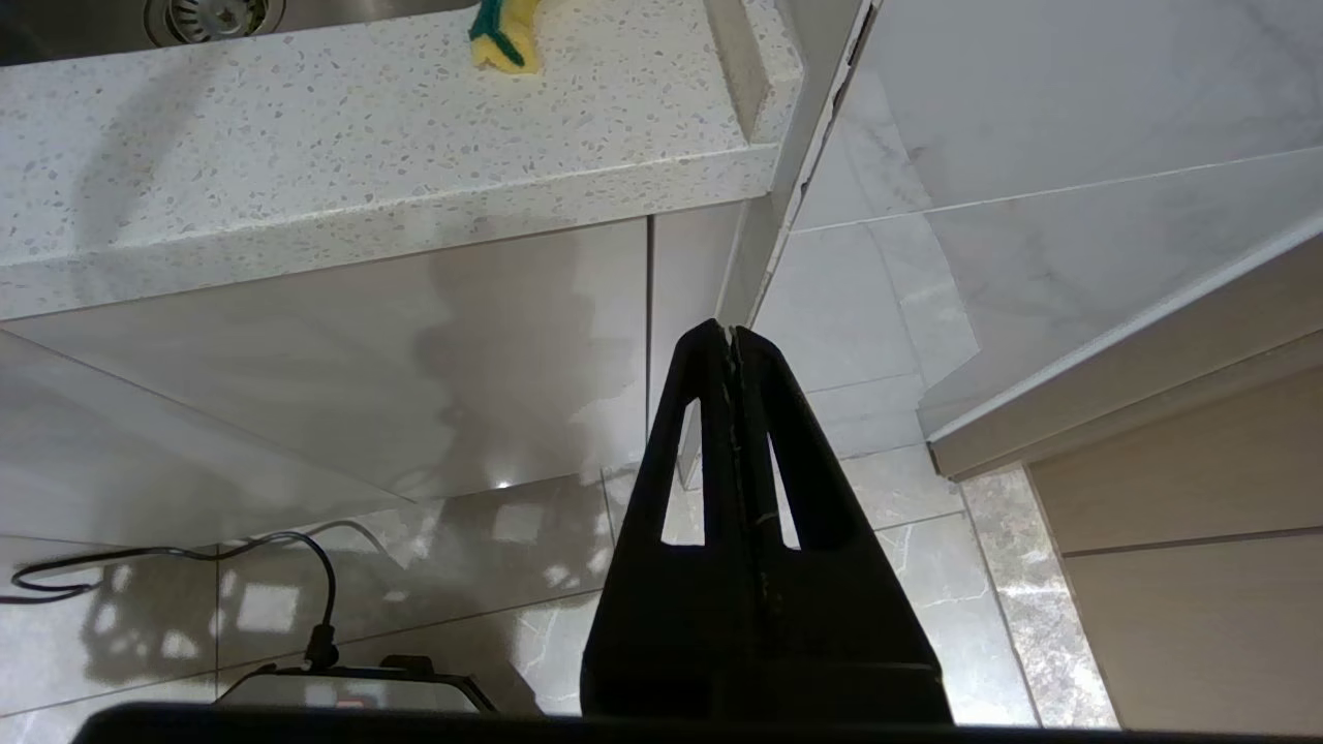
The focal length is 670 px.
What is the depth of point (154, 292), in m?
0.31
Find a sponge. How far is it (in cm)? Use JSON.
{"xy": [498, 34], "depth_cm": 28.5}
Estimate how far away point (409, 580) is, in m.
1.01
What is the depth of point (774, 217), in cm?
33.4
